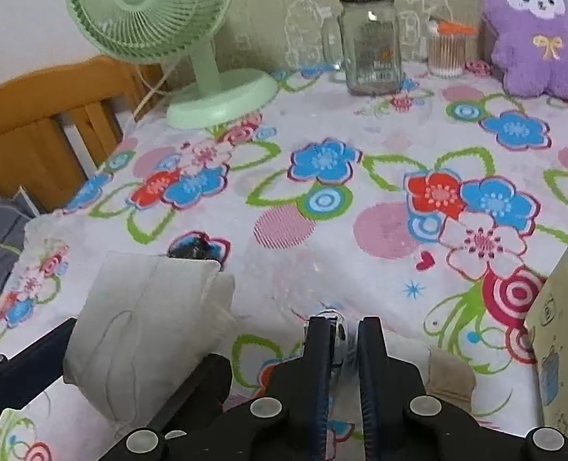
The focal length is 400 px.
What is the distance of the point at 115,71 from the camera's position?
62.6 centimetres

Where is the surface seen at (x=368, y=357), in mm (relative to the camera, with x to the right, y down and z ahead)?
(21, 32, 95)

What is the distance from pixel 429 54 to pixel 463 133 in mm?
191

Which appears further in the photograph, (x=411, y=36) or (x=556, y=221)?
(x=411, y=36)

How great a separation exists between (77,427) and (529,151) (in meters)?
0.463

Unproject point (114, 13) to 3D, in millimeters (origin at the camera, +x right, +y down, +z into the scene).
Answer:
(-200, -241, 370)

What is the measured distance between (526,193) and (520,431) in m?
0.211

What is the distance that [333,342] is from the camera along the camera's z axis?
11.5cm

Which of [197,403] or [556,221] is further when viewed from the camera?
[556,221]

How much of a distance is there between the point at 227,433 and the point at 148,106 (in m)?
0.689

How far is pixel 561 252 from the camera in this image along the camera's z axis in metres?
0.242

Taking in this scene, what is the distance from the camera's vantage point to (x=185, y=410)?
0.104 m

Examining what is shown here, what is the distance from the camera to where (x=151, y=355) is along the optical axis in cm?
11.8

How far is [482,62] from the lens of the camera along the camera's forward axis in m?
0.520

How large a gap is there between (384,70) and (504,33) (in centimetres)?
17.6

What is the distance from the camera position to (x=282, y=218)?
33.9 centimetres

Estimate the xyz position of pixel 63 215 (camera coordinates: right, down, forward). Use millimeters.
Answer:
(-273, -18, 434)

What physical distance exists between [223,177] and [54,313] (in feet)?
0.716

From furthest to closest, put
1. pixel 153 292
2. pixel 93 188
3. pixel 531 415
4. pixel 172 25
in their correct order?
pixel 93 188 → pixel 172 25 → pixel 531 415 → pixel 153 292

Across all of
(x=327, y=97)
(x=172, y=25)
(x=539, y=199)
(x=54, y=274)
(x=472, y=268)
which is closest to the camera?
(x=472, y=268)

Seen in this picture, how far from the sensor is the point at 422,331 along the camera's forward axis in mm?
231

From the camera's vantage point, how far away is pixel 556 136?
348mm

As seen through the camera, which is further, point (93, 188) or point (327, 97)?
point (327, 97)
